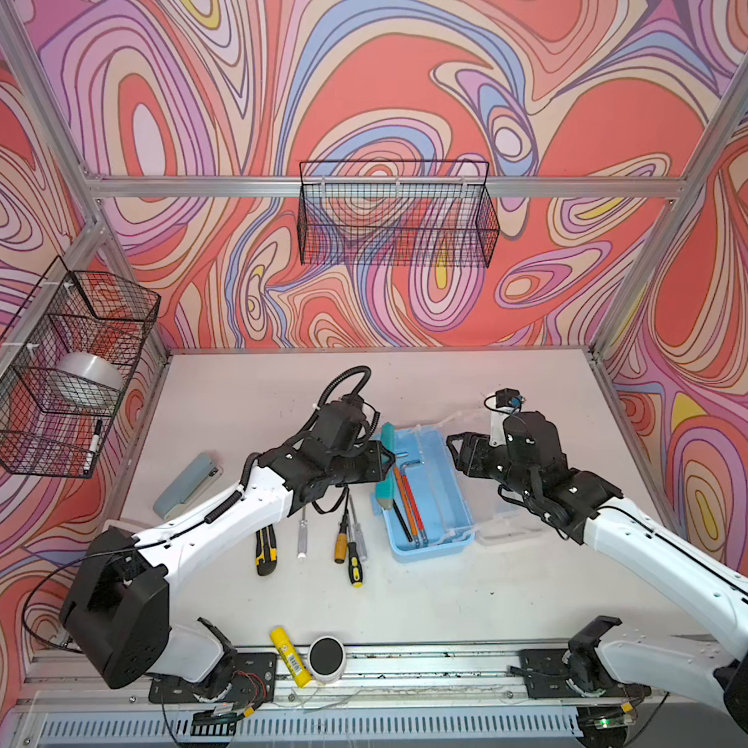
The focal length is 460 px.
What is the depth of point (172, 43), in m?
0.765
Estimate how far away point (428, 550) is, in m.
0.812
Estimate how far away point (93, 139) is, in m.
0.862
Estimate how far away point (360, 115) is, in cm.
85.3
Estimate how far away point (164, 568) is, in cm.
43.4
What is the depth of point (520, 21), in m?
0.759
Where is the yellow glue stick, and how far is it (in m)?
(297, 663), 0.742 m
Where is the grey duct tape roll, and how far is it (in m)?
(93, 366), 0.751 m
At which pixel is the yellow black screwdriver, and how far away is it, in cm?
(355, 566), 85.1 cm
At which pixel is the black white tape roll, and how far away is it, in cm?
(327, 655), 72.3 cm
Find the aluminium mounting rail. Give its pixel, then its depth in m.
(353, 697), 0.737 m
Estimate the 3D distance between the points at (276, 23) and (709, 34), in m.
0.717
